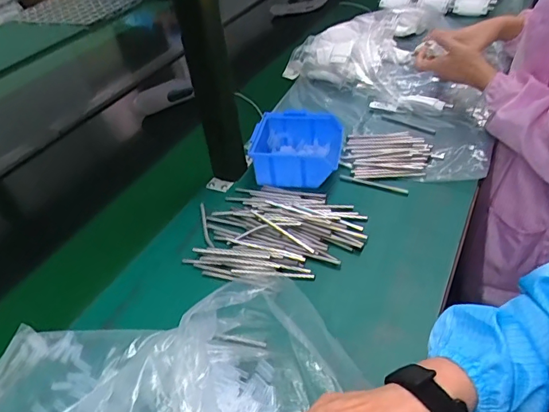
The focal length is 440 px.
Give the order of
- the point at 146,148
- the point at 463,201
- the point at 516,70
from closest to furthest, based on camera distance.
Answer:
the point at 463,201
the point at 516,70
the point at 146,148

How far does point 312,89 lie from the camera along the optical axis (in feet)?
3.072

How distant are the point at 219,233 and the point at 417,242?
0.892 ft

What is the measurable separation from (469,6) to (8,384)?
1326 mm

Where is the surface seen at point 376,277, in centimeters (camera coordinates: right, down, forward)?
(12.8, 8.9, 55.5)

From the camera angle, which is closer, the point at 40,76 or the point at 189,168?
the point at 189,168

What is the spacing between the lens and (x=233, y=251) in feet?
1.945

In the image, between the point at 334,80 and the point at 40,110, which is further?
the point at 40,110

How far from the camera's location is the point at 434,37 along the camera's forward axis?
0.825 meters

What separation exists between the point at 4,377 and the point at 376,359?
39.9 centimetres

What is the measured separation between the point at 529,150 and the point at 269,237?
0.458 meters

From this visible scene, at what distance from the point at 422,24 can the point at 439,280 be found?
801 mm

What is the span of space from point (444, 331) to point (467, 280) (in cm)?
58.6

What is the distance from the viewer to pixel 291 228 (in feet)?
1.998

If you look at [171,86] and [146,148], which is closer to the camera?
[171,86]

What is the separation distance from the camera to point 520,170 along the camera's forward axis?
2.525 feet

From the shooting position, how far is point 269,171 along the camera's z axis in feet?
2.245

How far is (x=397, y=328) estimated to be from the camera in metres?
0.490

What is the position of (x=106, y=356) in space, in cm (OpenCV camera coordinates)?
(-18.8, 16.9, 49.9)

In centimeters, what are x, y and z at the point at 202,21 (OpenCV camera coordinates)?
(-9.0, -23.0, 55.6)

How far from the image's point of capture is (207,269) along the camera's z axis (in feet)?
1.905

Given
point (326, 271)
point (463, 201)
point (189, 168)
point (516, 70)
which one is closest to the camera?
point (326, 271)

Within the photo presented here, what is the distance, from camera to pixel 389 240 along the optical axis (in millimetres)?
595
